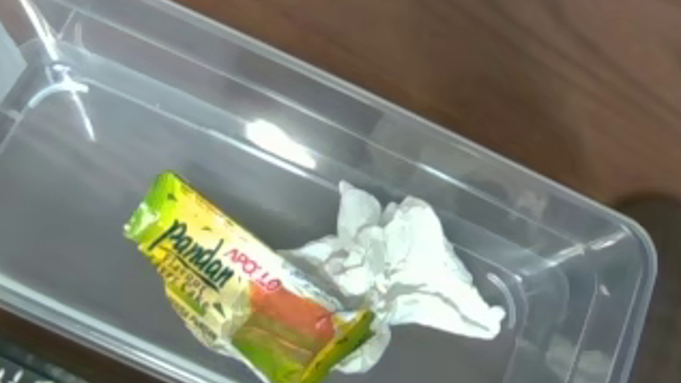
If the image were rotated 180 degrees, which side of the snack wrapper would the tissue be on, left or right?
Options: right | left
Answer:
left
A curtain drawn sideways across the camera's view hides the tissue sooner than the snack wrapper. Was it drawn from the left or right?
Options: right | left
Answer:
right
